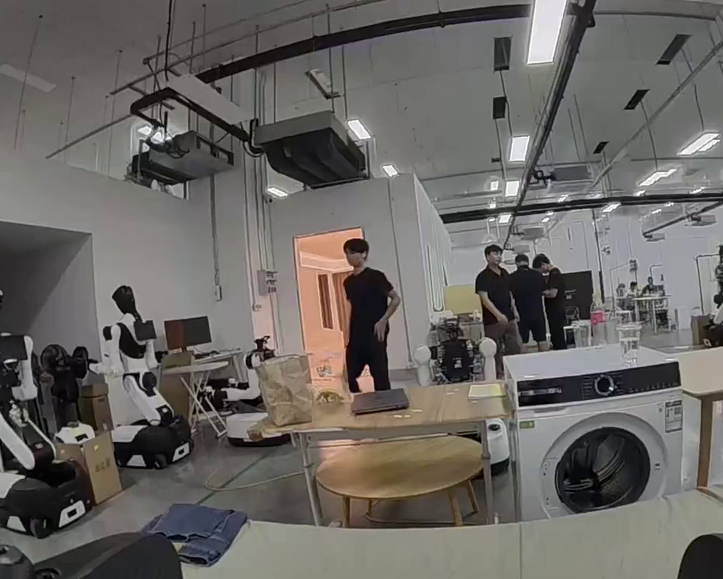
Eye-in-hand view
Depth check: which is nearer the camera, the surface at column 674, row 573 or the surface at column 134, row 244? Checking the surface at column 674, row 573 against the surface at column 134, row 244, the one with less depth is the surface at column 674, row 573.
Please tell me the depth of the surface at column 306, row 66 as seen from the camera. The distance from the camera to the surface at column 306, row 66 is 6.65 metres.
Check whether the distance from the camera to the surface at column 204, row 347 is below 3.3 metres. no
What depth does the camera see the surface at column 573, row 526 at? The surface at column 573, row 526 lies at roughly 0.82 metres from the camera.
Camera distance of the surface at column 139, row 20? In this image, the depth of the surface at column 139, row 20 is roughly 4.76 metres.
